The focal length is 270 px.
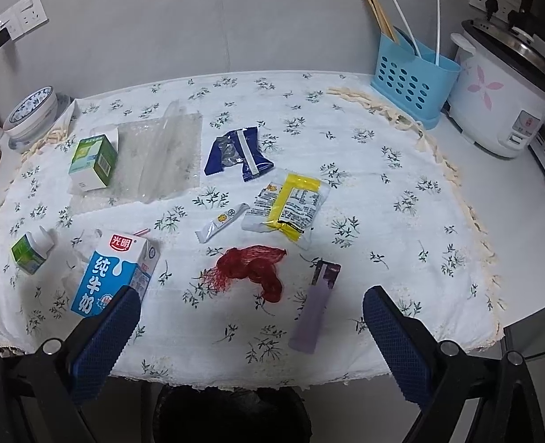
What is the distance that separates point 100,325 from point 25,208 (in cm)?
48.3

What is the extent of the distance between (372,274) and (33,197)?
1.858 ft

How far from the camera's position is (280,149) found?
0.401 m

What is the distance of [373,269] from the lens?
1.003ft

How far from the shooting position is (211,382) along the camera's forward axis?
0.243 meters

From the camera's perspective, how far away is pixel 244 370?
0.814ft

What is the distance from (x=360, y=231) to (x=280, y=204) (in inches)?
4.14

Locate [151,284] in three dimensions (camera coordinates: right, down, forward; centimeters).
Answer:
(-14.1, 7.5, 29.4)

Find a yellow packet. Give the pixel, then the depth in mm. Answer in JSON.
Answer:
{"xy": [290, 206], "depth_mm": 327}

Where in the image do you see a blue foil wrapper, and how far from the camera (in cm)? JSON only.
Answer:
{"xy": [236, 153], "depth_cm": 37.4}

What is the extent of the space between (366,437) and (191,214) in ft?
3.271

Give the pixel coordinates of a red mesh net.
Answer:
(252, 271)

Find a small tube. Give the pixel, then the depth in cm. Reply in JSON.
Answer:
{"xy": [223, 222], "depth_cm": 32.5}

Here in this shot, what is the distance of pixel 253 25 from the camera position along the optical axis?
436 millimetres

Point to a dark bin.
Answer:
[232, 435]

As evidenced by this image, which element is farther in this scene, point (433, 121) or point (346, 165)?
point (433, 121)

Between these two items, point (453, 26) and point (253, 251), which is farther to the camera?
point (453, 26)

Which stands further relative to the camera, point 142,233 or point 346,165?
point 346,165

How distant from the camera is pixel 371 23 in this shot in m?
0.422

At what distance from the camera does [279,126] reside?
429mm

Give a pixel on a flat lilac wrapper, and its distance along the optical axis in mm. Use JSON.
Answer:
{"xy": [316, 309], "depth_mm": 283}

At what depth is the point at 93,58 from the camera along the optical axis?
432 millimetres

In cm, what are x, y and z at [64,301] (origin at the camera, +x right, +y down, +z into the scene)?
(-27.2, 10.9, 27.4)
